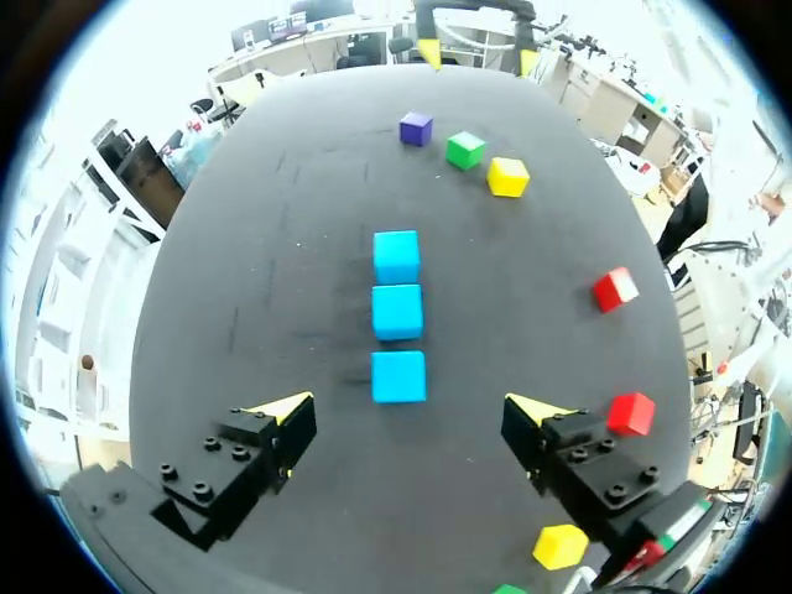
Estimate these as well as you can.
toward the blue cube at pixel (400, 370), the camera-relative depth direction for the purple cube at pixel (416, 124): closer
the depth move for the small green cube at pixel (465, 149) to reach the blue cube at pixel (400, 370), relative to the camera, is closer
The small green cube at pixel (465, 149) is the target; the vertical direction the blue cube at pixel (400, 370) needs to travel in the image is up.
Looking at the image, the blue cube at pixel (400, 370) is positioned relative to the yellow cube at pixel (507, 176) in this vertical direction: down.
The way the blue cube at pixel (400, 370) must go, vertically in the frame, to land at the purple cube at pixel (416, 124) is up.
